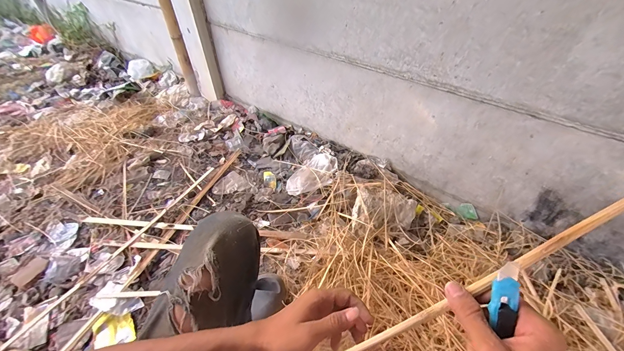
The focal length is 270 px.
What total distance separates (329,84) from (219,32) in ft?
2.188

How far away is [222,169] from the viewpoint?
3.941ft

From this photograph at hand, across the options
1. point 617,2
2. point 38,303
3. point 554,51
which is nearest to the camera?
point 617,2

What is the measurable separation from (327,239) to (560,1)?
839 mm

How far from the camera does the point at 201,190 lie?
1112mm

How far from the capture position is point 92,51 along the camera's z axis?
6.080 feet

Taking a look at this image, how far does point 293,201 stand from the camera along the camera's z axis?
1098mm

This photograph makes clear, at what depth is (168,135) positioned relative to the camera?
1.384m

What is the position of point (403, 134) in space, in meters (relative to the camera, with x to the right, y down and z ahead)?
(0.347, -0.155, 1.007)

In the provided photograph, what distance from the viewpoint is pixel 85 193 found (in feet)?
3.577

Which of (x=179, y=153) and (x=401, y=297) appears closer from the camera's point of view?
(x=401, y=297)

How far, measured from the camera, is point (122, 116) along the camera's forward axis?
4.559 ft

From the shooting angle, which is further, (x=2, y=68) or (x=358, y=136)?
(x=2, y=68)

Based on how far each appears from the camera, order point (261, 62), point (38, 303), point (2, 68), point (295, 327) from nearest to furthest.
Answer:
point (295, 327), point (38, 303), point (261, 62), point (2, 68)

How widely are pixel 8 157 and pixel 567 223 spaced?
214.9 centimetres

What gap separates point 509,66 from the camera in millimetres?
690

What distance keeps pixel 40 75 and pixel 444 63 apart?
2.140 m

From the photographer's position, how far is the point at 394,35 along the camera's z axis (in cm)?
81.4

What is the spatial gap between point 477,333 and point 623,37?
0.723 meters

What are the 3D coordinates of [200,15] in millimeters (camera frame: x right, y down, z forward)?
(-540, -779, 1292)

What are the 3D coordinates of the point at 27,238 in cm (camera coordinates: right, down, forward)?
(-101.1, 22.3, 94.8)

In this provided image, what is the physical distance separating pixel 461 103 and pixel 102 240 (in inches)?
50.87

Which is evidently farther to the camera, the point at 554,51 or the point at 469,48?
the point at 469,48
